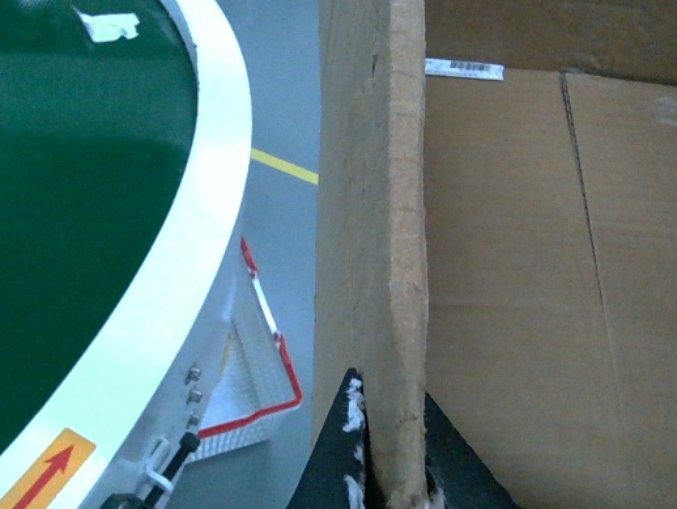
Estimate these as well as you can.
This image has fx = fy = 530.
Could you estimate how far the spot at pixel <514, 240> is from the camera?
I'd estimate 28.9 centimeters.
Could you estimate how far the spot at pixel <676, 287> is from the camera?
I'd estimate 28.8 centimeters.
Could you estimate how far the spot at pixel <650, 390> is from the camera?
I'd estimate 26.0 centimeters.
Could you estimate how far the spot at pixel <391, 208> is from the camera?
I'd estimate 7.6 centimeters.
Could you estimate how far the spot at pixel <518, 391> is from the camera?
I'd estimate 25.1 centimeters.
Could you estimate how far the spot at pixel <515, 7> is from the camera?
I'd estimate 29.4 centimeters.
